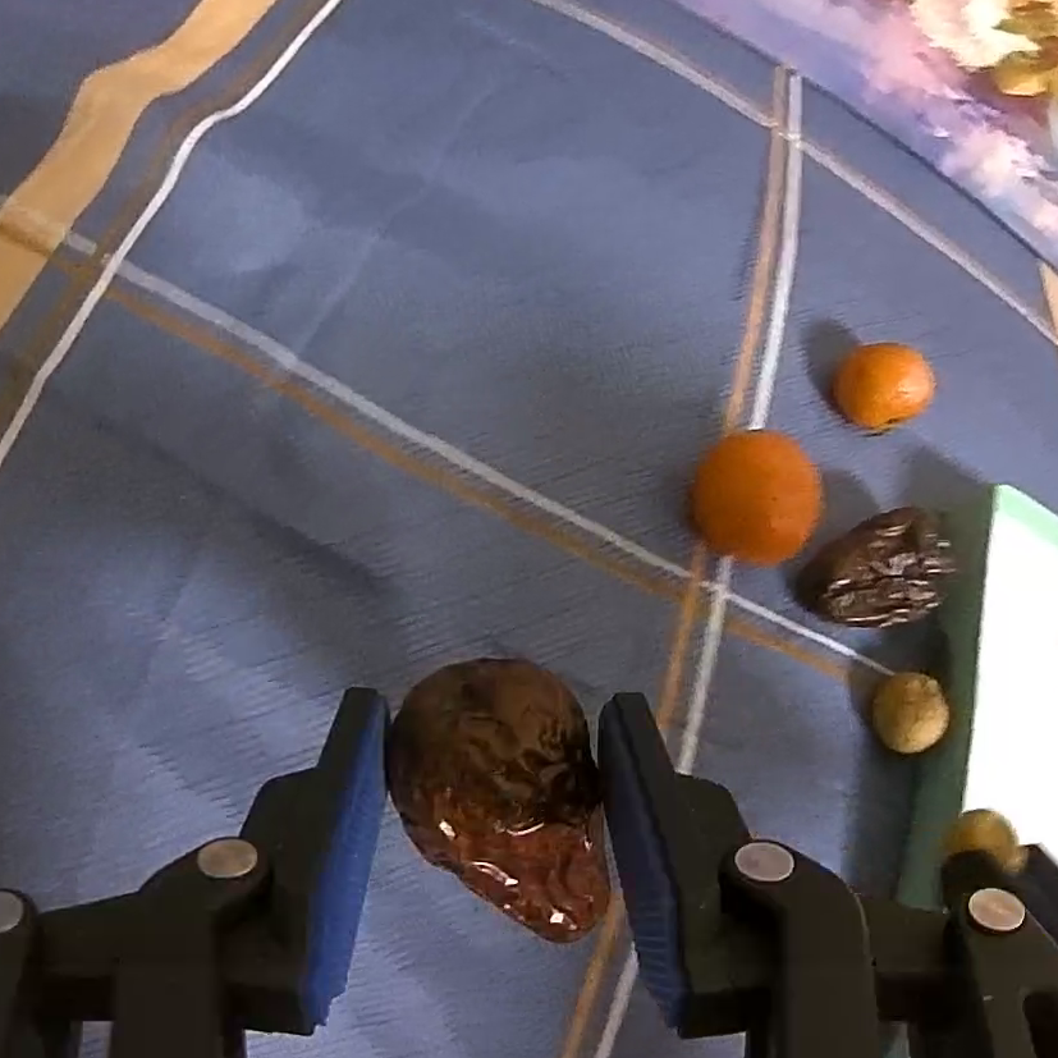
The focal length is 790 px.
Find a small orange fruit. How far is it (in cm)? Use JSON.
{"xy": [752, 489], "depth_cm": 20.6}
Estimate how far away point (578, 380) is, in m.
0.23
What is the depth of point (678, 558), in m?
0.22
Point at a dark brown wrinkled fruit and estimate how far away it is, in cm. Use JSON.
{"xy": [489, 750], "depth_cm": 10.9}
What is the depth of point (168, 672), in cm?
17.0
